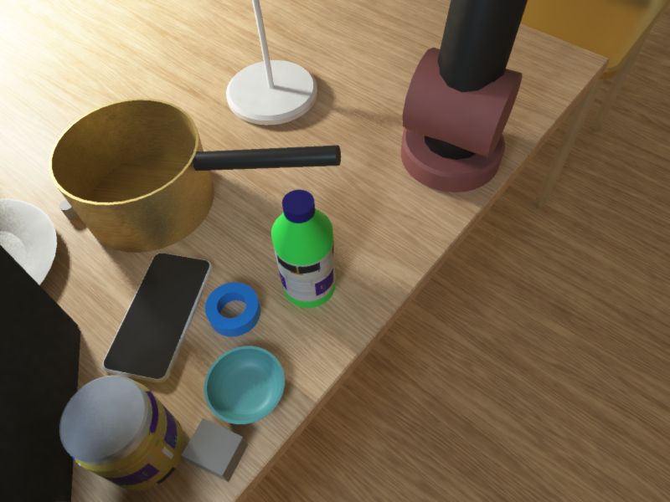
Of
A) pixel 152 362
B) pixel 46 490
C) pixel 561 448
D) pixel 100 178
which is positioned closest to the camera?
pixel 46 490

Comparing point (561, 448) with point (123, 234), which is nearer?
point (123, 234)

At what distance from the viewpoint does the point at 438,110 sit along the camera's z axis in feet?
1.992

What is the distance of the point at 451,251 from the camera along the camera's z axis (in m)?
0.657

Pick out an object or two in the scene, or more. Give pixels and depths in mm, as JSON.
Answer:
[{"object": "pot", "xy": [144, 162], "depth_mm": 723}, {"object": "block", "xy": [215, 449], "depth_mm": 483}, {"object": "bowl", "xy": [244, 385], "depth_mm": 543}, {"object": "cap", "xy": [68, 209], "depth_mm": 662}]

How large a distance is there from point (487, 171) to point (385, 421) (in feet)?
2.260

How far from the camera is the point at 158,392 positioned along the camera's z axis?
1.788 ft

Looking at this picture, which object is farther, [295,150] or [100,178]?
[100,178]

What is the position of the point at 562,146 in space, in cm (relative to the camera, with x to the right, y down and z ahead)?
(55.0, -25.2, 128.3)

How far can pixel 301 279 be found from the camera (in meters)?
0.543

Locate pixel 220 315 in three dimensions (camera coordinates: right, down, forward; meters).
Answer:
(-0.123, 0.070, 0.571)

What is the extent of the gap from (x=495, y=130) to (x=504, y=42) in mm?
93

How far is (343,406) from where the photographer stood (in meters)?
1.178

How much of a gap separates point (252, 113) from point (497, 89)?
1.116ft

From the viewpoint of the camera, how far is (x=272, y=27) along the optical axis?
897 mm

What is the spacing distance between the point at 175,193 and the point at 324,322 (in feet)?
0.723

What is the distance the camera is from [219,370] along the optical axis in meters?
0.543

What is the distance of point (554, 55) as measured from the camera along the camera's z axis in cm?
83.4
